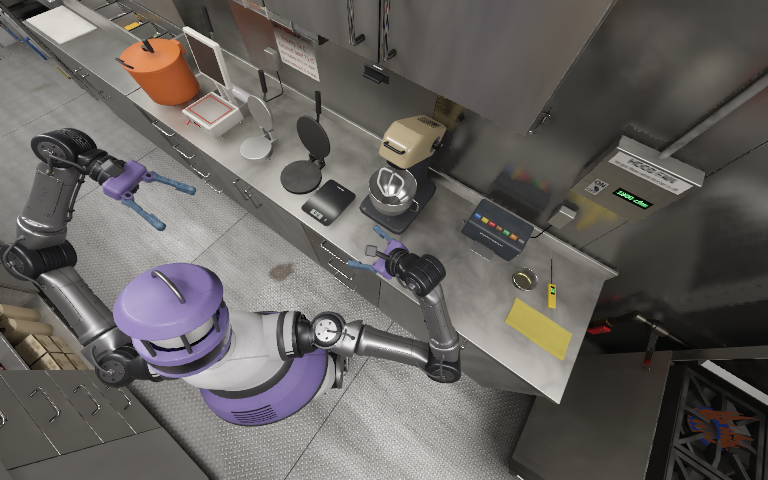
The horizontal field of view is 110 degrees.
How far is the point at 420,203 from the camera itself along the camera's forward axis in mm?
1268

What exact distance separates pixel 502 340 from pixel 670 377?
0.650 metres

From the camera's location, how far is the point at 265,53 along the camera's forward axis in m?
1.398

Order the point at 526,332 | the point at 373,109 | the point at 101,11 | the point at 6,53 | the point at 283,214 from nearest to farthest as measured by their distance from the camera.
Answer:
the point at 526,332
the point at 373,109
the point at 283,214
the point at 101,11
the point at 6,53

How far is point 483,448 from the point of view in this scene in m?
1.641

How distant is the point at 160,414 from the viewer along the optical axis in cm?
165.0

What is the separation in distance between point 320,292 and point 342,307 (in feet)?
0.663

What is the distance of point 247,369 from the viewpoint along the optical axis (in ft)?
2.150

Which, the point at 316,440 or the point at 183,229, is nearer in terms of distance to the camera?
the point at 316,440

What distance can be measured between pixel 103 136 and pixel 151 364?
329.4 centimetres

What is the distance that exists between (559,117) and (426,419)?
1755 mm

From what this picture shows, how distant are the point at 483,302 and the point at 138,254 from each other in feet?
8.205

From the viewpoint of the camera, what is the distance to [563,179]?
0.965 metres

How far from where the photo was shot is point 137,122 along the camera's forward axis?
6.684 feet

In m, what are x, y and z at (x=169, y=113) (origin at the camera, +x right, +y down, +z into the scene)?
(-1.192, -0.703, 1.499)

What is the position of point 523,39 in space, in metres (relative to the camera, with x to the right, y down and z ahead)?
(0.235, -0.338, 0.455)

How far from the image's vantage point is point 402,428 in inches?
65.68

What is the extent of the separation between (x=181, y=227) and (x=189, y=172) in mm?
567

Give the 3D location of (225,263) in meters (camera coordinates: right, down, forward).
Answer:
(-1.220, 0.181, 2.076)

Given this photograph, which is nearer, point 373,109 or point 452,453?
point 373,109

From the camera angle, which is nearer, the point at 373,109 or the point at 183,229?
the point at 373,109

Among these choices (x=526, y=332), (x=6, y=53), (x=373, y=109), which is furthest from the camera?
(x=6, y=53)

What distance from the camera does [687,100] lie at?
634 millimetres
